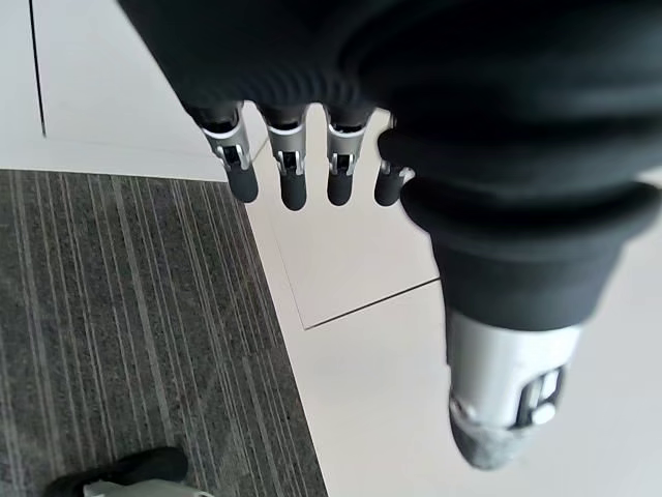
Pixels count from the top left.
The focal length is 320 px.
- Compute the depth of the surface at column 270, row 285 in camera coordinates.
- 76.1 centimeters
- The surface at column 313, row 256 and the surface at column 411, row 326: which of them is farther from the lens?
- the surface at column 313, row 256
- Can you tell how far the surface at column 200, row 328 is from the camera?
- 63.5 centimeters
- In terms of distance to the camera, which is greater: the surface at column 185, row 298 or the surface at column 80, row 93?
- the surface at column 185, row 298
- How far is the surface at column 349, row 280 from where the picture was taken?
- 55.4 centimeters
- Any idea how far the surface at column 411, row 326 is from the surface at column 200, row 328?
- 41.7 centimeters
